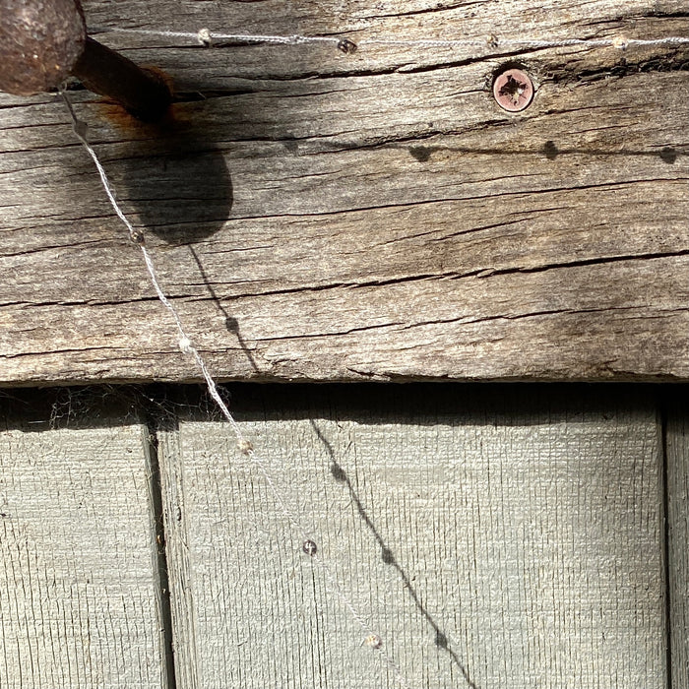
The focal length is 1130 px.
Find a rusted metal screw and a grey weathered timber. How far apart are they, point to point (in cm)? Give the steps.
Rusted metal screw: pixel (513, 90), depth ≈ 21.8 cm
Grey weathered timber: pixel (419, 539), depth ≈ 24.4 cm
Gap across the image ≈ 9.3 cm
Depth gap = 24.4 - 21.8 = 2.6 cm
Total distance = sqrt(gap across the image^2 + depth gap^2) = sqrt(9.3^2 + 2.6^2) = 9.7 cm
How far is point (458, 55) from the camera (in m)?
0.22
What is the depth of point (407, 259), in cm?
22.2
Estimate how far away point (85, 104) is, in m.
0.23
